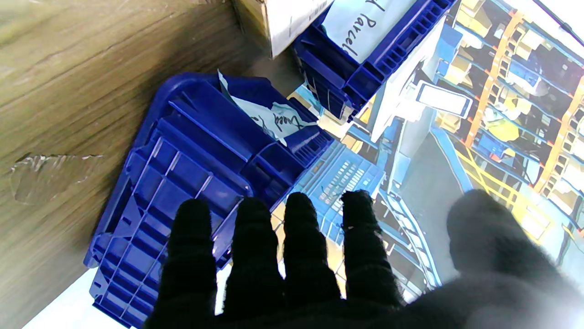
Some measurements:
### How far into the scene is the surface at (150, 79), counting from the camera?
0.202 m

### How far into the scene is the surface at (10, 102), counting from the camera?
0.131 m

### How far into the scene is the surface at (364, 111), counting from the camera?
0.624 m

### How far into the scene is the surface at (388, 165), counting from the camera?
0.565 m

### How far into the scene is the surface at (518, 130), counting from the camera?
0.673 m

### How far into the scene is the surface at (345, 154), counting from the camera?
0.563 m

